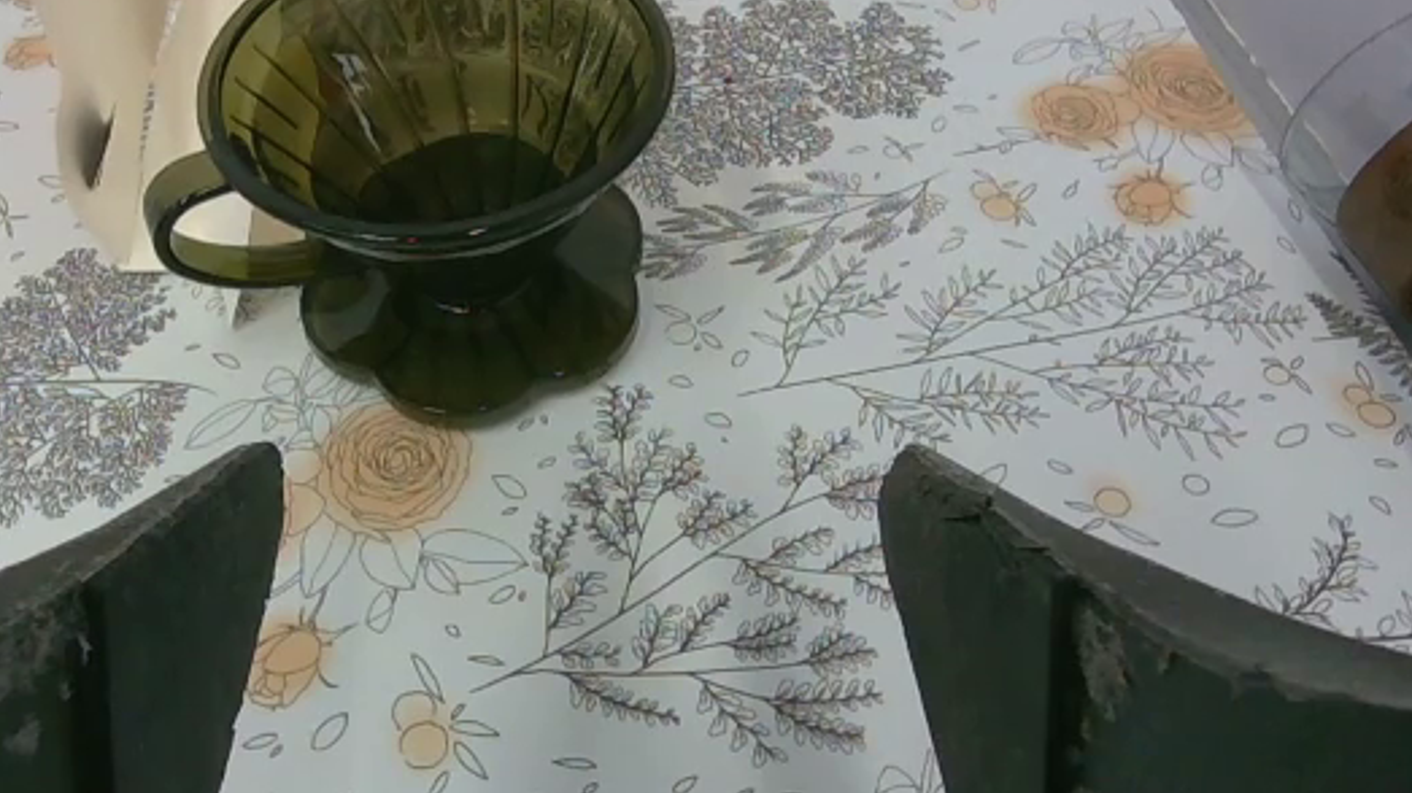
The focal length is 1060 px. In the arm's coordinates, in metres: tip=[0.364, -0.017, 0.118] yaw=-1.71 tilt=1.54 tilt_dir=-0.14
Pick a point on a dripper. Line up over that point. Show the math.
Dripper: at (441, 103)
Going straight down, the gripper lands at: (591, 719)
Offset right in the picture ≈ -0.037 m
Offset up in the picture ≈ 0.150 m
Picture right, in the arm's axes = (cos(yaw), sin(yaw)) = (cos(-1.71), sin(-1.71)) = (-0.139, -0.990)
Picture up, in the arm's axes = (-sin(yaw), cos(yaw)) = (0.990, -0.139)
Move = offset right · picture right + offset up · picture up = -0.037 · (-0.139, -0.990) + 0.150 · (0.990, -0.139) = (0.154, 0.016) m
Goal = tip + move = (0.364, -0.017) + (0.154, 0.016) = (0.518, -0.001) m
Length of the move = √(0.154² + 0.016²) = 0.155 m
Lined up before moving (within 0.02 m)? 0.155 ≥ 0.02, so no
